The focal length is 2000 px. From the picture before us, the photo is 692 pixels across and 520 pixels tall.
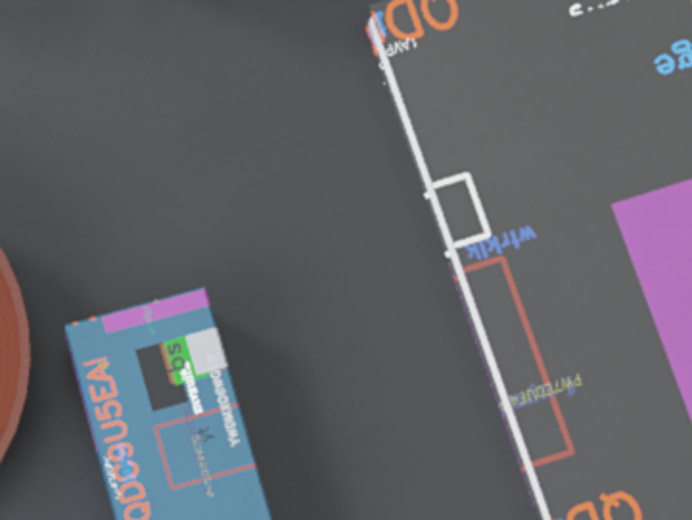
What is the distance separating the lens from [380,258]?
70.2 cm

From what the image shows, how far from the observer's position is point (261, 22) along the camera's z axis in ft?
2.339

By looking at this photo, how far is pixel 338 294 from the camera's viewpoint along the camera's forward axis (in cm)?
69.8

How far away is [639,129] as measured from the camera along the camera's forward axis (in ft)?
2.309

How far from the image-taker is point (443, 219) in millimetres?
698

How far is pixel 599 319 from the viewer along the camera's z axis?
0.689m

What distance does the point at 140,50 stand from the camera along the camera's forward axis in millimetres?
706
